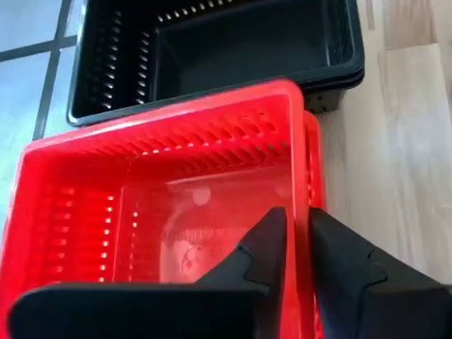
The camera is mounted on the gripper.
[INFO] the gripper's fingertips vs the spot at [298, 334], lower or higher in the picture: higher
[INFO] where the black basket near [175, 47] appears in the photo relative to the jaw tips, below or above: above
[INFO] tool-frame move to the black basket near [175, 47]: left: 4 in; up: 2 in; forward: 9 in
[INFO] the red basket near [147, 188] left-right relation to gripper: left
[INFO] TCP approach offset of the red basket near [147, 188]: 3 in
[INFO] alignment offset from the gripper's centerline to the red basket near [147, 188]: left: 4 in; down: 1 in
